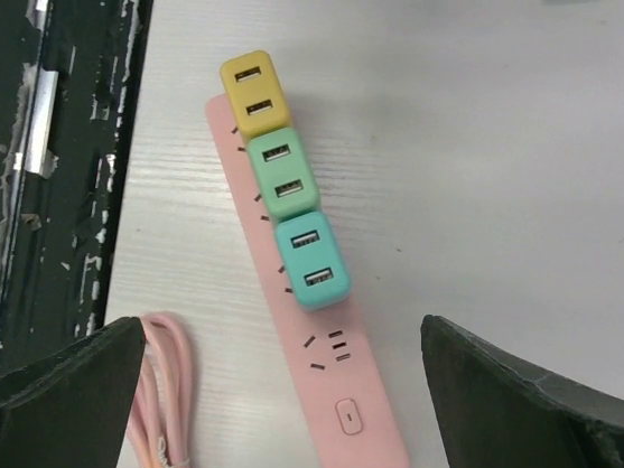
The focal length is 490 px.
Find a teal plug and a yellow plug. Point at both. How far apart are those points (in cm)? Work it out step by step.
Teal plug: pixel (315, 265), depth ≈ 21.4 cm
Yellow plug: pixel (249, 75), depth ≈ 23.1 cm
Difference across the image ≈ 9.6 cm
Depth difference = 23.1 - 21.4 = 1.7 cm
Distance = sqrt(difference across the image^2 + depth difference^2) = sqrt(9.6^2 + 1.7^2) = 9.7 cm
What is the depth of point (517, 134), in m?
0.29
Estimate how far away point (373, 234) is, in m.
0.29
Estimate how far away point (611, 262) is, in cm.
27.4
